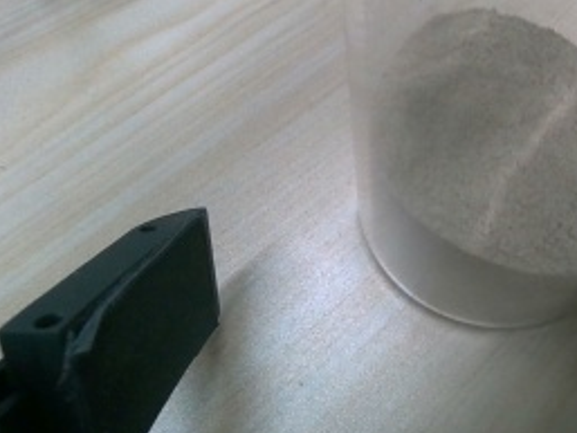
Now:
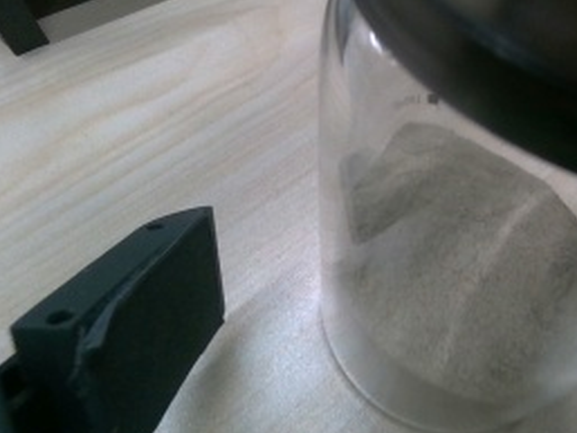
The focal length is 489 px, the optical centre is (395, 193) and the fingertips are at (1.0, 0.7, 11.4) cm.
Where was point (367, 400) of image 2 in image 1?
[409, 298]
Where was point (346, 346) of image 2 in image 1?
[385, 247]
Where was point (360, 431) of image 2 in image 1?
[400, 330]
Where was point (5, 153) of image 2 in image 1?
[48, 80]
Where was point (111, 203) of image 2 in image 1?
[150, 121]
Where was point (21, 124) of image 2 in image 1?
[61, 52]
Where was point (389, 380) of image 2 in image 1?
[429, 264]
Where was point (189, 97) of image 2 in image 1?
[219, 18]
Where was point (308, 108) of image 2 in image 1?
[337, 23]
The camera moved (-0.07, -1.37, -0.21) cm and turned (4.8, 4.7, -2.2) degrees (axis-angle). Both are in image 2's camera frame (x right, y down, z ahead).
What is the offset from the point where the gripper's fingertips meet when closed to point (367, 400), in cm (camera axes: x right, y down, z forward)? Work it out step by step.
Same point in image 1: (409, 298)
Lens distortion: small
Corrected for the turn = (409, 298) rotated by (-4.8, -4.7, 2.2) degrees = (364, 342)
Parallax in y = 342 − 400 = -58 px
Pixels from centre = 342 − 193 = 149 px
Depth = (focal length × move down − pixels from centre × move ahead) ÷ parallax = (489 × (-1.37) − 149 × (-0.21)) ÷ (-58) = (-669.93 − (-31.29)) ÷ (-58) = -638.64 ÷ (-58) = 11.0 cm
Right of the camera = (x − centre x) × depth ÷ focal length = (367 − 395) × 11.0 ÷ 489 = -0.6 cm
Down from the camera = (y − centre y) × depth ÷ focal length = (400 − 193) × 11.0 ÷ 489 = 4.7 cm
Offset = (right, down, depth) − fingertips = (-0.6, 4.7, 11.0) − (1.0, 0.7, 11.4) = (-1.6, 4.0, -0.4) cm
If I closed now, would that point be between the fingertips? no
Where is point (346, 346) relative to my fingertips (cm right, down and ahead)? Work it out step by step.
Same point in image 1: (385, 247)
Lens distortion: small
Corrected for the turn = (385, 247) rotated by (-4.8, -4.7, 2.2) degrees = (341, 288)
Parallax in y = 288 − 346 = -58 px
Pixels from centre = 288 − 193 = 95 px
Depth = (focal length × move down − pixels from centre × move ahead) ÷ parallax = (489 × (-1.37) − 95 × (-0.21)) ÷ (-58) = (-669.93 − (-19.95)) ÷ (-58) = -649.98 ÷ (-58) = 11.2 cm
Right of the camera = (x − centre x) × depth ÷ focal length = (346 − 395) × 11.2 ÷ 489 = -1.1 cm
Down from the camera = (y − centre y) × depth ÷ focal length = (346 − 193) × 11.2 ÷ 489 = 3.5 cm
Offset = (right, down, depth) − fingertips = (-1.1, 3.5, 11.2) − (1.0, 0.7, 11.4) = (-2.1, 2.8, -0.2) cm
If I closed now, would that point be between the fingertips? no
